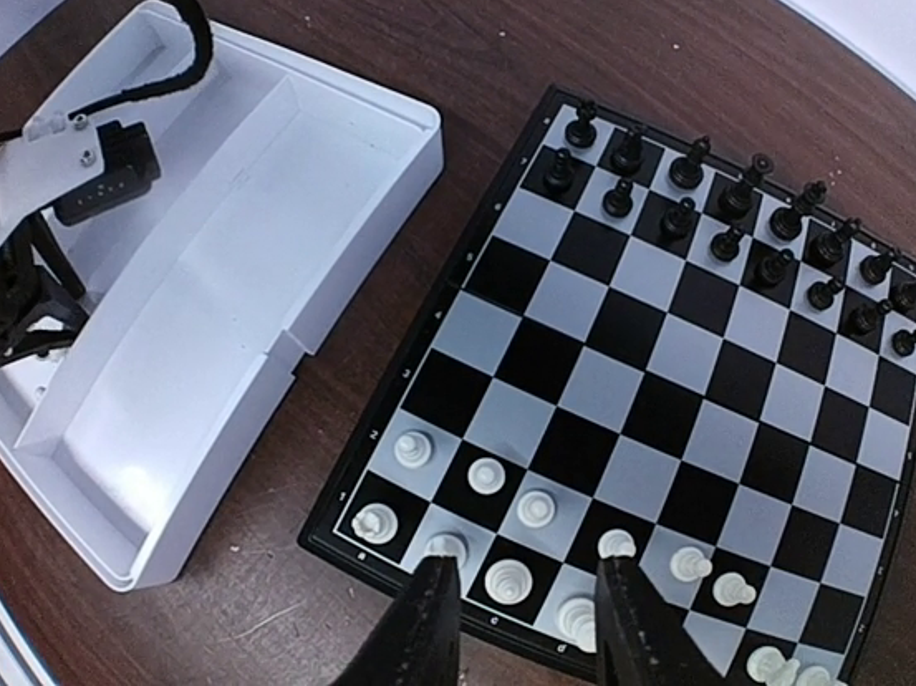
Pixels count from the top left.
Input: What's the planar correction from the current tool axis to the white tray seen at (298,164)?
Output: Left: 130 mm and up: 28 mm.
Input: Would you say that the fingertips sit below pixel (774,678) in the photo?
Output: No.
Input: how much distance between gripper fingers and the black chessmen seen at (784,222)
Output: Approx. 255 mm.
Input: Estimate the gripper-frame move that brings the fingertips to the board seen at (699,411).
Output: Right: 83 mm, down: 68 mm and forward: 143 mm.
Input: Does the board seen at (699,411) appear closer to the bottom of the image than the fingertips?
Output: No.
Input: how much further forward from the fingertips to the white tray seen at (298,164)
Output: Approx. 244 mm.
